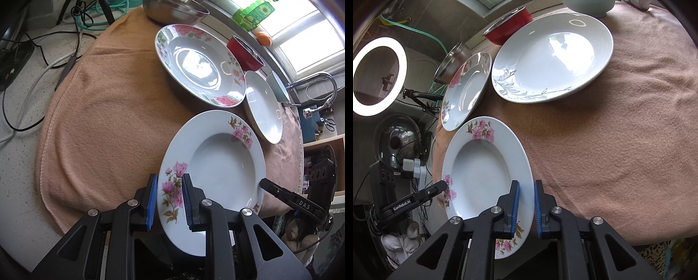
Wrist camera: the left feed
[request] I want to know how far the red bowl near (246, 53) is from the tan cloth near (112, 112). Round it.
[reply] 29 cm
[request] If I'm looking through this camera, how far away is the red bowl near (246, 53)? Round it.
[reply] Roughly 20 cm.
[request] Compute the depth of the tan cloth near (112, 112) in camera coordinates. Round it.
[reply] 14 cm, roughly.
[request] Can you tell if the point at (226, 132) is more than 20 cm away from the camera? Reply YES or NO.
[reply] NO
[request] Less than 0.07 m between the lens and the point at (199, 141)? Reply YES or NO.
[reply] NO
